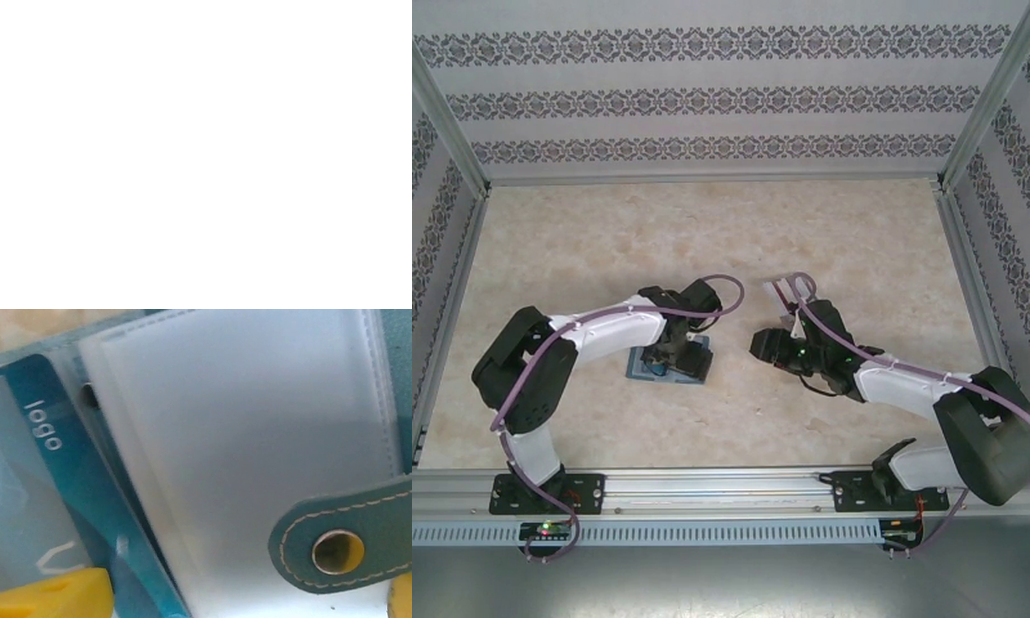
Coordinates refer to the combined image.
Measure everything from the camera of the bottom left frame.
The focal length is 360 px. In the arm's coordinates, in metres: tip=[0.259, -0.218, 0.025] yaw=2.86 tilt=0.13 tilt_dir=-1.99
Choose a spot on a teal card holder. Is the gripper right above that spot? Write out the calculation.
Teal card holder: pixel (236, 409)
Spot straight below the gripper: (250, 589)
Offset right in the image ≈ -0.003 m
Offset up in the image ≈ 0.048 m
Image right, in the arm's axes = (cos(yaw), sin(yaw)) = (cos(2.86), sin(2.86)) = (-0.961, 0.278)
Image up, in the arm's axes = (-sin(yaw), cos(yaw)) = (-0.278, -0.961)
Move = offset right * image right + offset up * image up = -0.003 * (-0.961, 0.278) + 0.048 * (-0.278, -0.961) = (-0.010, -0.047) m
Target = tip + move = (0.259, -0.218) + (-0.010, -0.047) = (0.249, -0.265) m
Distance to move = sqrt((-0.010)^2 + (-0.047)^2) = 0.048 m
Lined up (within 0.02 m)? 0.048 >= 0.02, so no
